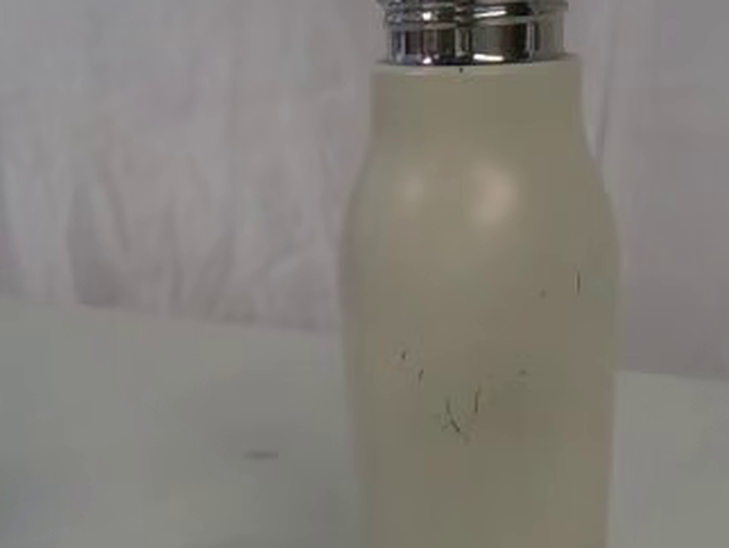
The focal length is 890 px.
How far from the surface at (678, 352) is the surface at (404, 64)?
about 0.436 meters
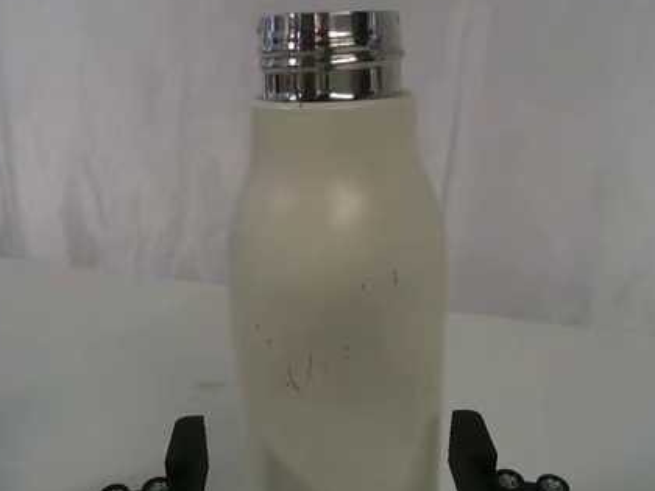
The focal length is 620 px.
How far from the surface at (206, 153) is the surface at (184, 487)?
about 0.502 meters
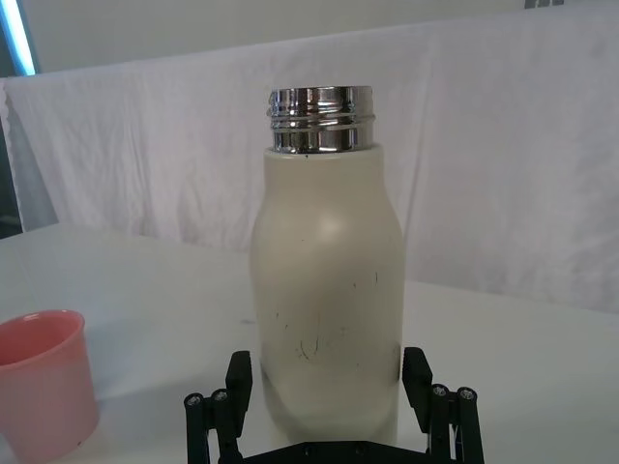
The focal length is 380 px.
How far from the surface at (423, 406) is the surface at (397, 156)?
about 0.404 meters
